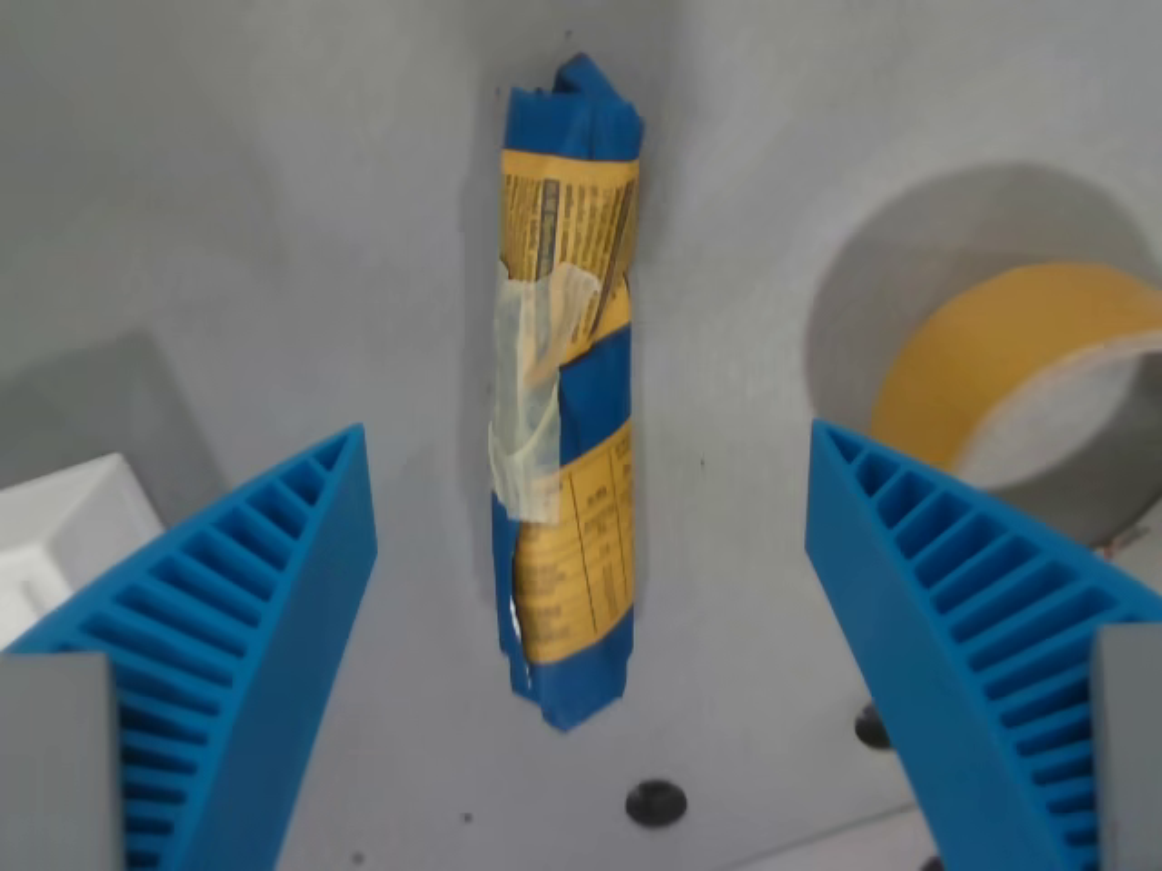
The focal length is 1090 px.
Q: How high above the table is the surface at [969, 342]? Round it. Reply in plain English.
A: Its height is 2 cm.
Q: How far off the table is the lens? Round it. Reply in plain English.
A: It's 26 cm up.
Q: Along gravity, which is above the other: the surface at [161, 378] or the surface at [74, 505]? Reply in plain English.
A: The surface at [74, 505] is higher.
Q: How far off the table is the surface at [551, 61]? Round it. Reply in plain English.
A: It's 0 cm up.
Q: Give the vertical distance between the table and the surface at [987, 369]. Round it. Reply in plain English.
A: It's 4 cm up.
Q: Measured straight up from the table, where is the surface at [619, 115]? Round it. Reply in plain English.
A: Its height is 4 cm.
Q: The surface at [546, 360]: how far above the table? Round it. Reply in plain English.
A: It's 3 cm up.
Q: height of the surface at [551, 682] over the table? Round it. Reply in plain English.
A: It's 4 cm up.
